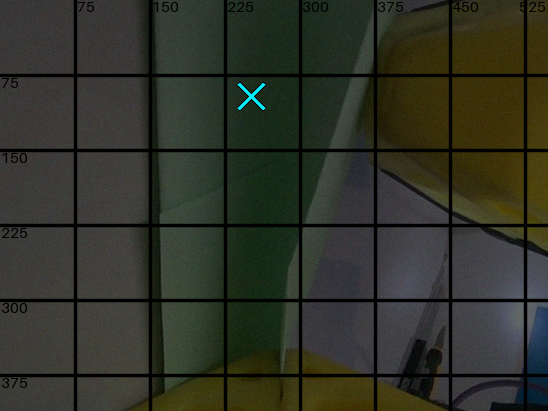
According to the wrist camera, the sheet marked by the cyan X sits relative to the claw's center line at 6 cm up.
